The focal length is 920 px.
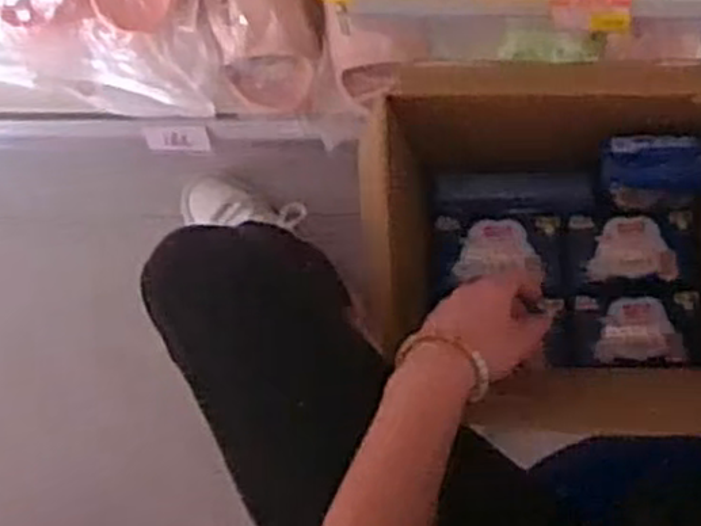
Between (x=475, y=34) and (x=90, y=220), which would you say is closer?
(x=475, y=34)

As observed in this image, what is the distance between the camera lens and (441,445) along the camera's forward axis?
1.901 feet

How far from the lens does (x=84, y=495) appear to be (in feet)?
5.32

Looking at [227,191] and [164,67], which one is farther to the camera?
[227,191]

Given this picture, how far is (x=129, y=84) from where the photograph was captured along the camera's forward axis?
1.12m

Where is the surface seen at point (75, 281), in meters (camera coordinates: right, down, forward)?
(-0.409, 0.029, 1.595)

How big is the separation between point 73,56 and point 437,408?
0.71 meters

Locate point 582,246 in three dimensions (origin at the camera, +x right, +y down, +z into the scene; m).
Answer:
(0.248, -0.018, 0.949)

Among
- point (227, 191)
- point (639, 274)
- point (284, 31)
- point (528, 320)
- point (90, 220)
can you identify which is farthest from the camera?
point (90, 220)

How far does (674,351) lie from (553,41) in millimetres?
365

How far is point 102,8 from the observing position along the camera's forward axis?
1.04 meters

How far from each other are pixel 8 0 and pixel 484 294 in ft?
2.13

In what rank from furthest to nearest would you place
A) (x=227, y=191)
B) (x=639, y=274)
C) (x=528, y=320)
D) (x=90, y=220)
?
1. (x=90, y=220)
2. (x=227, y=191)
3. (x=639, y=274)
4. (x=528, y=320)

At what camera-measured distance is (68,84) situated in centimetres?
113.9

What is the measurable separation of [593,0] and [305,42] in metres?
0.37

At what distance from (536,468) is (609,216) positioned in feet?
1.23

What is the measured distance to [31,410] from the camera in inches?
63.48

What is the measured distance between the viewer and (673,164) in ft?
2.61

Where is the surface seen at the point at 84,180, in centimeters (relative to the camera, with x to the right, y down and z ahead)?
(-38.7, -12.7, 156.2)

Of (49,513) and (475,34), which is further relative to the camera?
(49,513)

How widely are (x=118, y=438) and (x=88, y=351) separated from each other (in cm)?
14.8

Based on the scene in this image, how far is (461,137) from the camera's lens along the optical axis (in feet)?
3.14

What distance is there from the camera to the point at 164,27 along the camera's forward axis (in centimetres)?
105.7
